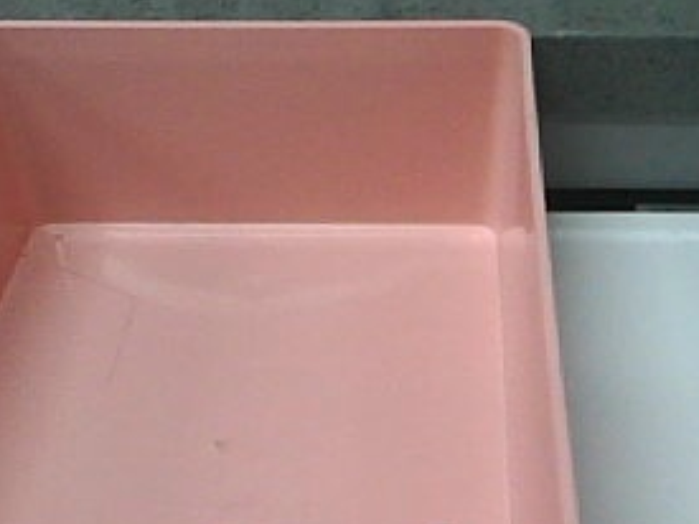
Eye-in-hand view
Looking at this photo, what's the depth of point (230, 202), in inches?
~22.9 in

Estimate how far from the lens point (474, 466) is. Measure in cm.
~46.2 cm

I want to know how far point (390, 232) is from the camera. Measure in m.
~0.580 m

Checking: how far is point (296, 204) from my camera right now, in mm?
~580 mm

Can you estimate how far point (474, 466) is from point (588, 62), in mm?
~191 mm

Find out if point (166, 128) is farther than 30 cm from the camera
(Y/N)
Y

